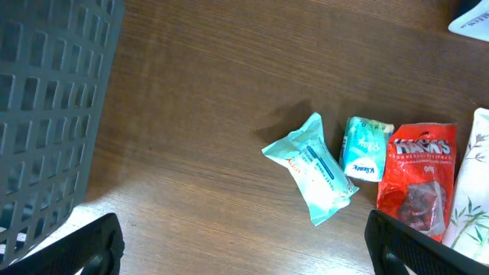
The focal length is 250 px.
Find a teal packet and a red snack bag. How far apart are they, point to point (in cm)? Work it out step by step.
Teal packet: at (299, 152), depth ≈ 30.1 cm
Red snack bag: at (416, 183), depth ≈ 30.4 cm
Difference in the image plane ≈ 15.1 cm
Depth difference = 30.4 - 30.1 = 0.3 cm
Straight-line distance = sqrt(difference in the image plane^2 + depth difference^2) = sqrt(15.1^2 + 0.3^2) = 15.1 cm
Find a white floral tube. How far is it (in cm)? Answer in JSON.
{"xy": [466, 237], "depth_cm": 30.7}
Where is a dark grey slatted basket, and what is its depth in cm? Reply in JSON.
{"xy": [59, 33], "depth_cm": 21.2}
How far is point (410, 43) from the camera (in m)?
0.32
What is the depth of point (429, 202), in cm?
30.4
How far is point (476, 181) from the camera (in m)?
0.32
